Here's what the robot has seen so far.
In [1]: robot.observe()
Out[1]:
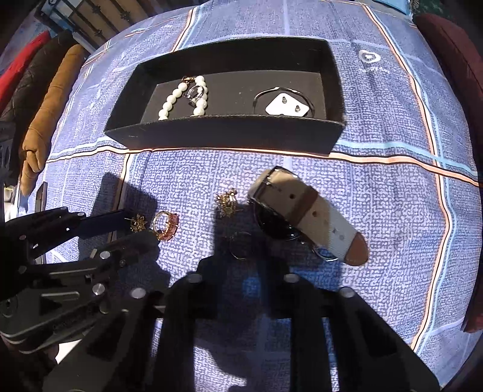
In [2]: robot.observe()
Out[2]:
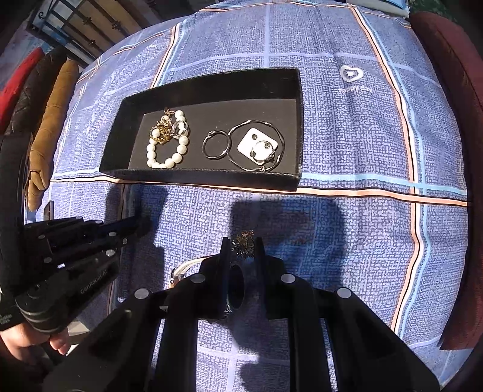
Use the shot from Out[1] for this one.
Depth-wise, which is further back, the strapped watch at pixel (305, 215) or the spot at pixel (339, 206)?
The spot at pixel (339, 206).
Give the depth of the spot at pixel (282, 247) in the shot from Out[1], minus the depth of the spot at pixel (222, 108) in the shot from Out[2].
-0.057 metres.
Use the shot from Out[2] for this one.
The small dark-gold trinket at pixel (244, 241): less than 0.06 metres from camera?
No.
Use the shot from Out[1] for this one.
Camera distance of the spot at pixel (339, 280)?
~0.106 metres.
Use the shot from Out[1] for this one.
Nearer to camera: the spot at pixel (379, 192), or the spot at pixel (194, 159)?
The spot at pixel (379, 192).
